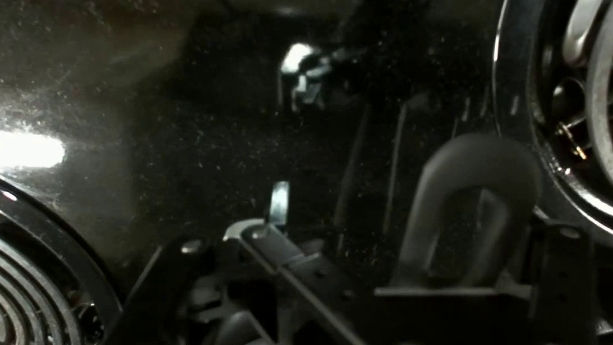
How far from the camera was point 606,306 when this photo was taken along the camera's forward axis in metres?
0.115

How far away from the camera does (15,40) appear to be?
0.191 m

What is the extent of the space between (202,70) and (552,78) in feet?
0.499

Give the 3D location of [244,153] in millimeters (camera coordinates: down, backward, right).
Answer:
(-10, -206, -31)

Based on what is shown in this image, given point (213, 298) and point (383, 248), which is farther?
point (383, 248)

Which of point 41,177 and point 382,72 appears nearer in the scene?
point 382,72

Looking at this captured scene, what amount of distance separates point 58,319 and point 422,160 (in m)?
0.238

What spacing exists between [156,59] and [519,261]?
16.9 centimetres

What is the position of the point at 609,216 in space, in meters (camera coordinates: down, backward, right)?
(0.021, -0.198, 0.147)

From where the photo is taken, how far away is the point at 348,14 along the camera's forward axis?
170 mm

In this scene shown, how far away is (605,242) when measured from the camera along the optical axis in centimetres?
20.3

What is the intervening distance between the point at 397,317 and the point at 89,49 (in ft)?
0.597

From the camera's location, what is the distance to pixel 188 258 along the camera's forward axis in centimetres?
10.7

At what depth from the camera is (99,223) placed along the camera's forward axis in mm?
237

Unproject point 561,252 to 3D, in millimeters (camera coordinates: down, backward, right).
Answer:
(20, -104, 65)

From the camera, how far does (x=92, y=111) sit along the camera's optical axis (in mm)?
204

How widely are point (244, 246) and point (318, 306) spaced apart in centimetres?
3.7

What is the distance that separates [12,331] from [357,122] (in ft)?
0.856

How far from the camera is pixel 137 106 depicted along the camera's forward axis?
0.657 feet

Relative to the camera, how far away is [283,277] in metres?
0.095

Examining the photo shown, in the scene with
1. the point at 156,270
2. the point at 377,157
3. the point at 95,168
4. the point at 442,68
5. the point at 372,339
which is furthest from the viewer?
the point at 95,168

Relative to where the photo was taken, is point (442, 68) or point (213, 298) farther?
point (442, 68)

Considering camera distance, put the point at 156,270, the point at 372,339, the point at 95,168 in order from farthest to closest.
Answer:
1. the point at 95,168
2. the point at 156,270
3. the point at 372,339
